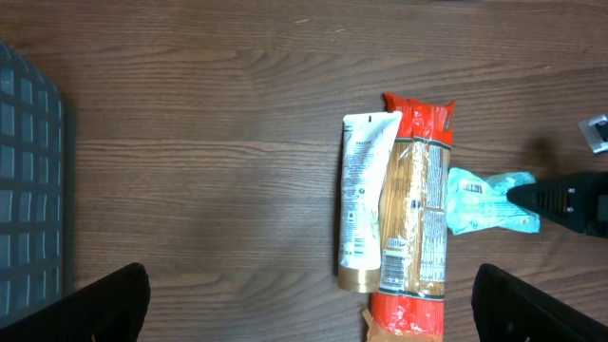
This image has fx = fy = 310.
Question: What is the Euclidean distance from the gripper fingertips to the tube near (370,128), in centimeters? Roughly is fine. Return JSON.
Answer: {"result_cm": 30}

